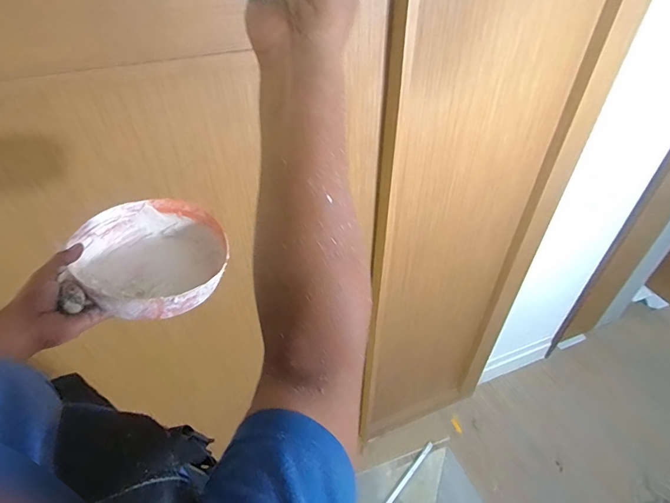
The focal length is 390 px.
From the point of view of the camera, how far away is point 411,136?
1.226 metres

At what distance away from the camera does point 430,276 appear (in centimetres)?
184.5

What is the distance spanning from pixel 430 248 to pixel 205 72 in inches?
45.95

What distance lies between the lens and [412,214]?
1.487 metres

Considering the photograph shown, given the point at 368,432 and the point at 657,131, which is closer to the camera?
the point at 657,131

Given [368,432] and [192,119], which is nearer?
[192,119]

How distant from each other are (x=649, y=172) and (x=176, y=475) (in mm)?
2521

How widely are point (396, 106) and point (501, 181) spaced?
68.6cm

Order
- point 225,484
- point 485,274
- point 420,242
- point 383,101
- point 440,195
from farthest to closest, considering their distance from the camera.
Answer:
point 485,274 > point 420,242 > point 440,195 > point 383,101 > point 225,484

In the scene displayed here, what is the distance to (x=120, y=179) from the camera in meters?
0.983

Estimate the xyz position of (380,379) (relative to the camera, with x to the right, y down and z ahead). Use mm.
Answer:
(263, 734, 2226)

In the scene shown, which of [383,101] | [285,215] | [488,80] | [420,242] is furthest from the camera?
[420,242]

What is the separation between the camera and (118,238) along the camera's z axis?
0.620m

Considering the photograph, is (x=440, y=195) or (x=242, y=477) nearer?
(x=242, y=477)

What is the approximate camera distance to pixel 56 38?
754mm

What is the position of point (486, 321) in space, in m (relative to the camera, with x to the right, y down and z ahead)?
(0.849, 0.396, 2.173)

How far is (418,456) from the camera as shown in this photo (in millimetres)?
2476

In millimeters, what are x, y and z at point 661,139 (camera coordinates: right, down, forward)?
(1602, -548, 1897)

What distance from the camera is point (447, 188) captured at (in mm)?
1483

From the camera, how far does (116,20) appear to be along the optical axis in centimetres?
77.5

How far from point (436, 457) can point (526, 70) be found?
2233 millimetres

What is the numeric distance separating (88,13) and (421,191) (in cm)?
107.5

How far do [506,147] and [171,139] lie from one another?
115.7 cm
